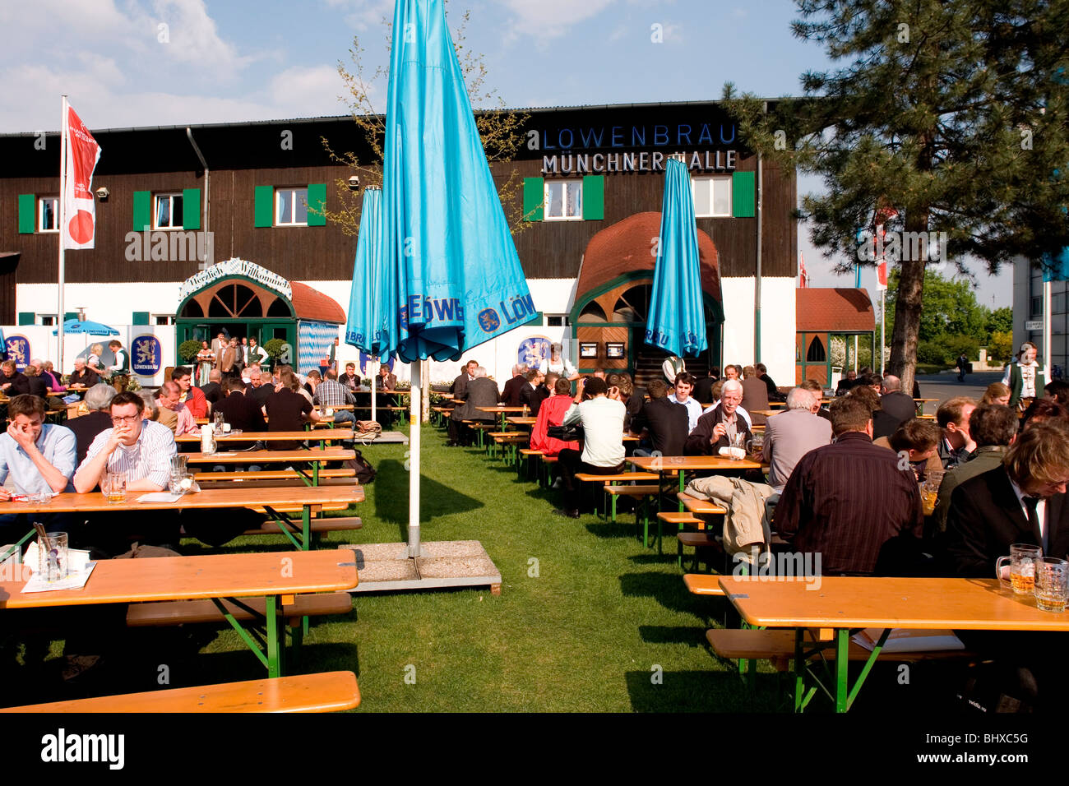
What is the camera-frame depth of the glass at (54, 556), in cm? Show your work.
Opposite edges: (53, 532), (53, 582)
Physical span parallel to the image plane ≈ 20.6 cm
Apparent span = 582 - 532 = 50 px
Focal length ≈ 820 px
Distance from the camera = focal length × physical span / apparent span = 820 × 20.6 / 50 = 337.8 cm
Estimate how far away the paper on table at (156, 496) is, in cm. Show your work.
Opposite edges: (138, 497), (181, 496)
Physical span parallel to the image plane ≈ 25.9 cm
Apparent span = √((181 - 138)² + (497 - 496)²) = 43 px
Distance from the camera = focal length × physical span / apparent span = 820 × 25.9 / 43 = 493.9 cm
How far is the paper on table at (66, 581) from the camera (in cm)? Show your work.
Opposite edges: (20, 590), (91, 573)
Physical span parallel to the image plane ≈ 29.4 cm
Apparent span = √((91 - 20)² + (590 - 573)²) = 73 px
Distance from the camera = focal length × physical span / apparent span = 820 × 29.4 / 73 = 330.2 cm
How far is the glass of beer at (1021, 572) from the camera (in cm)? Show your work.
Opposite edges: (1020, 543), (1020, 594)
Physical span parallel to the image plane ≈ 20.1 cm
Apparent span = 594 - 543 = 51 px
Distance from the camera = focal length × physical span / apparent span = 820 × 20.1 / 51 = 323.2 cm
